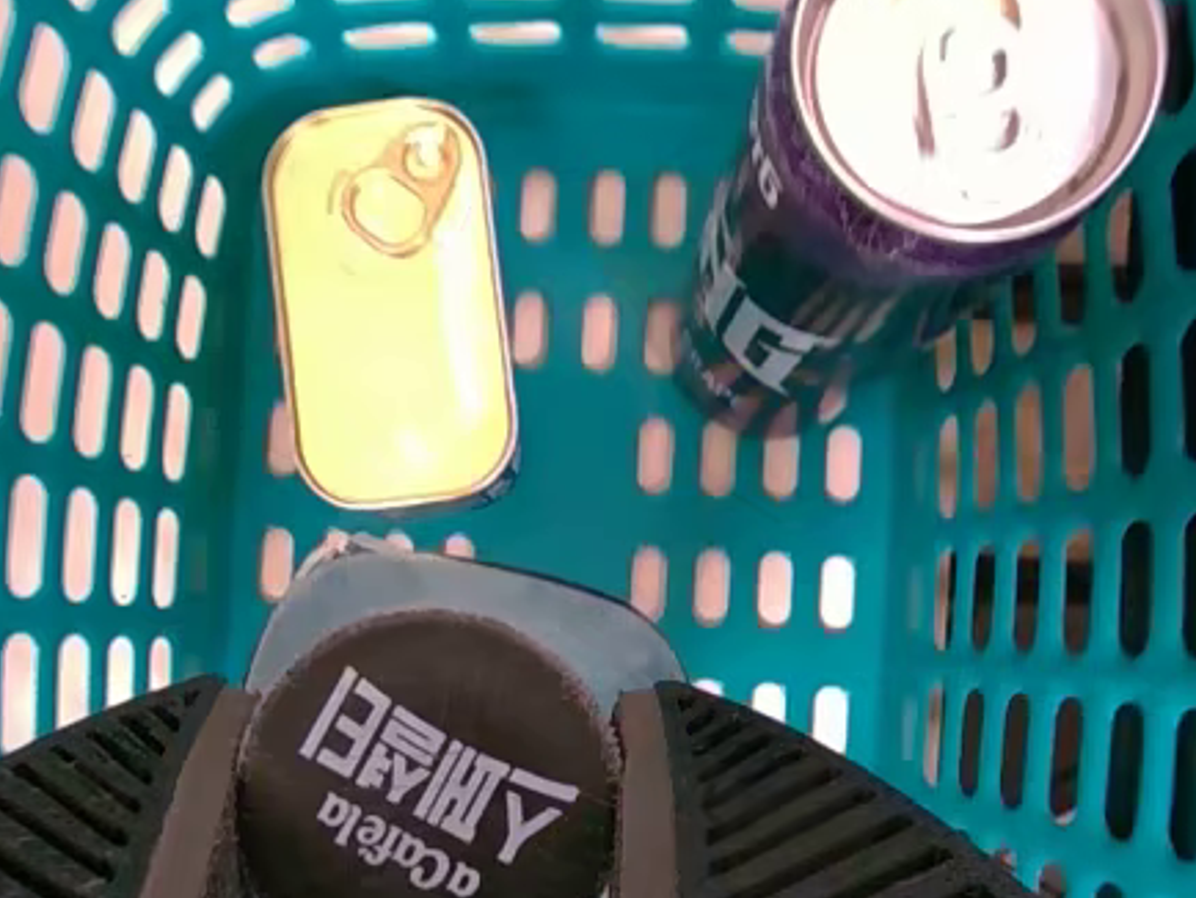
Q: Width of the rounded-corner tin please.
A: 5.6 cm
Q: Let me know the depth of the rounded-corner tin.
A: 26.5 cm
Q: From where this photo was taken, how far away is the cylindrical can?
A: 15.9 cm
